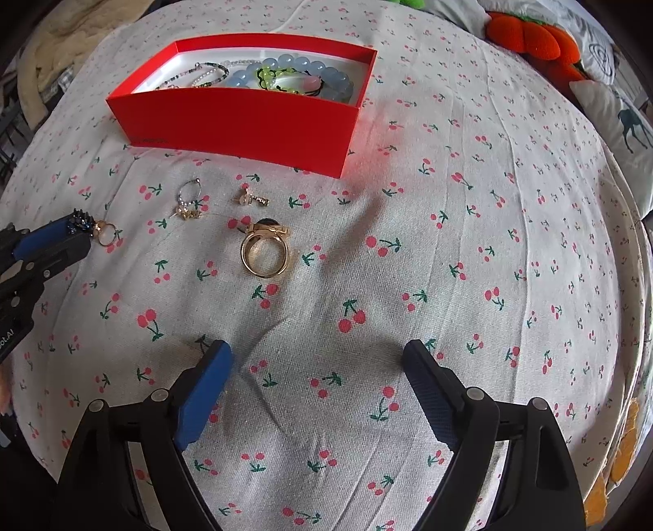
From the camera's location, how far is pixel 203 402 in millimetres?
76

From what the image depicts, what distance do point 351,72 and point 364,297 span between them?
0.500 feet

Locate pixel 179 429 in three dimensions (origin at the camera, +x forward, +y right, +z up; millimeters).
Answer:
(56, -42, -46)

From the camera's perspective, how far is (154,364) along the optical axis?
10.3 centimetres

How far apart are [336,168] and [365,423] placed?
5.47 inches

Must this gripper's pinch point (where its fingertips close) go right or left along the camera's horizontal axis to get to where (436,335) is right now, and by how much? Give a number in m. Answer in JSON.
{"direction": "right", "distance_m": 0.061}

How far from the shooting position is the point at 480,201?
147 mm

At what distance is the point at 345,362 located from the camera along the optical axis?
11.2 centimetres

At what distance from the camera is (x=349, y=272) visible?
128mm

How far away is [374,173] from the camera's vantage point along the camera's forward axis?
147 millimetres

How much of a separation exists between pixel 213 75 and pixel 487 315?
250 millimetres

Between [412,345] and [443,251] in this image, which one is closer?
[412,345]

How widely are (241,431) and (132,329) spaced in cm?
7.9

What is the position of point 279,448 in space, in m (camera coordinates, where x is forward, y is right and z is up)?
(0.092, -0.018, -0.077)

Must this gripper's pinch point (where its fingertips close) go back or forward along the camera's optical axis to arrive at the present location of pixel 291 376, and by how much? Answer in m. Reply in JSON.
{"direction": "back", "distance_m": 0.023}

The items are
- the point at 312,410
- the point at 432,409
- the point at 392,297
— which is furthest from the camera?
the point at 392,297

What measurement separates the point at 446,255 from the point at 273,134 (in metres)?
0.12

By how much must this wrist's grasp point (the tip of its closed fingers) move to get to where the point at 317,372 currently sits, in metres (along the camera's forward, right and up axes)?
(-0.021, -0.002, -0.007)

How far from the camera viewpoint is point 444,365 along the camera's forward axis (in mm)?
114

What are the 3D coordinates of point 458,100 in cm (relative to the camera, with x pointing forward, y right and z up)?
(18.1, 14.2, 18.0)

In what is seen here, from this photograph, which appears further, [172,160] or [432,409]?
[172,160]

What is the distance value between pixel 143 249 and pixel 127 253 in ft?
0.04

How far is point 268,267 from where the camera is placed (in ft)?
0.42

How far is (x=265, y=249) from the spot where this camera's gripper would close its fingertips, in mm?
59

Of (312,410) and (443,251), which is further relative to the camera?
(443,251)

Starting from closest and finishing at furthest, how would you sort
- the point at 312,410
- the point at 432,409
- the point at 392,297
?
the point at 432,409 → the point at 312,410 → the point at 392,297

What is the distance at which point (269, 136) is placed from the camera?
126mm
